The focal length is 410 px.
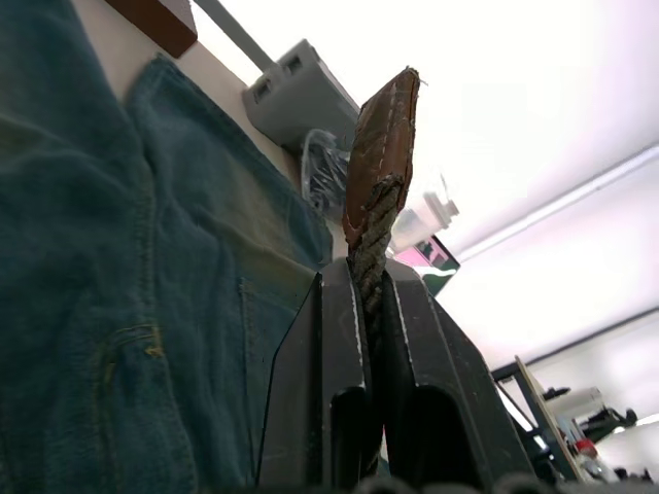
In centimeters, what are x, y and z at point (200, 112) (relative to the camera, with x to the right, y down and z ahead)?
(-12.3, -12.6, 39.0)

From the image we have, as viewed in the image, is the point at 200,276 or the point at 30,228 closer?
the point at 30,228

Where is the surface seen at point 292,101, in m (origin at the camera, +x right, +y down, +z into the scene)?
(-0.047, -0.186, 0.530)

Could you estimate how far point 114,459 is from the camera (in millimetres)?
164

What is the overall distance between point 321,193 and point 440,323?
47.7 cm

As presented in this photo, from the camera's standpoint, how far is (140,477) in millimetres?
168

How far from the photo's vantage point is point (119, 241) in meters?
0.227

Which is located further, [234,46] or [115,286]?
[234,46]

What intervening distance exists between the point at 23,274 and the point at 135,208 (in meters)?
0.082

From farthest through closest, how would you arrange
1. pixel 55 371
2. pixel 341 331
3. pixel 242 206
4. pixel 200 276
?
pixel 242 206 → pixel 200 276 → pixel 55 371 → pixel 341 331

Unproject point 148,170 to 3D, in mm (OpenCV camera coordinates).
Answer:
(-122, -50, 275)

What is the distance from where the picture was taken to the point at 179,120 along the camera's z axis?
0.353m

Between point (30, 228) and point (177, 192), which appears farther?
point (177, 192)

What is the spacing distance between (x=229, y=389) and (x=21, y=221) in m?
0.137

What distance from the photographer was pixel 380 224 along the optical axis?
0.081m

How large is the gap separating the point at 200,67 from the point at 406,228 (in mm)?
483

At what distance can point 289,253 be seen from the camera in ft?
1.328

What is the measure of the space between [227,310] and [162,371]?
0.075m

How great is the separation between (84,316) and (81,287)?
15 millimetres

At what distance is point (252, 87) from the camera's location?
55.6 cm

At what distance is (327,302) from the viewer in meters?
0.073

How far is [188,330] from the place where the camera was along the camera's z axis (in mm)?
233

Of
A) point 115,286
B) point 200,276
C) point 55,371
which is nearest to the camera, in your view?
point 55,371
